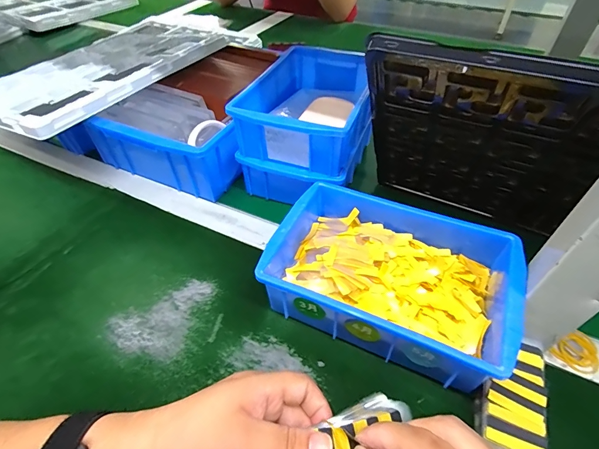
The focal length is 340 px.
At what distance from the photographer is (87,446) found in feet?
0.608

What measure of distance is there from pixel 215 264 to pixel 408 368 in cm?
21.2

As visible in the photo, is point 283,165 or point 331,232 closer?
point 331,232

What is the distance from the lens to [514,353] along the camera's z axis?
230mm

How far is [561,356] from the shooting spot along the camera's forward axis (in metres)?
0.290

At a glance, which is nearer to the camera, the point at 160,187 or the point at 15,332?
the point at 15,332

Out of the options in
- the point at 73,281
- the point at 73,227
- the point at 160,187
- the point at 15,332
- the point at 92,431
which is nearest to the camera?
the point at 92,431

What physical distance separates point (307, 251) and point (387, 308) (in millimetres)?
94

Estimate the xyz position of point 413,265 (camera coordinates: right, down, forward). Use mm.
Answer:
(105, 38, 317)

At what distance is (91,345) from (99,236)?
13.6 cm

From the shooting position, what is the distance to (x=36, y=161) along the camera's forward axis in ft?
1.636

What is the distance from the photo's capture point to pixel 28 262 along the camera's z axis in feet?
1.199

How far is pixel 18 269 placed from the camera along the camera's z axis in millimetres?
360

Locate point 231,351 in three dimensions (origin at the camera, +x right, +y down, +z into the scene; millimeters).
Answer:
(-59, 111, 301)

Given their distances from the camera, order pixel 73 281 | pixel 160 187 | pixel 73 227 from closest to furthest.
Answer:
pixel 73 281 → pixel 73 227 → pixel 160 187

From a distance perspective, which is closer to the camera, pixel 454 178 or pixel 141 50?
pixel 454 178

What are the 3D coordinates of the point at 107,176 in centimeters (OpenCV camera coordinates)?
(-26.5, -6.6, 47.5)

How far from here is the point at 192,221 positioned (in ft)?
1.338

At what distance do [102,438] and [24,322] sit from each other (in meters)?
0.198

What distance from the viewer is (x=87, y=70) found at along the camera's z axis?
0.517m

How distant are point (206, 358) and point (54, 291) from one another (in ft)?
0.584

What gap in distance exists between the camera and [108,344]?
0.305m

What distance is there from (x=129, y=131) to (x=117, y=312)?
0.660ft
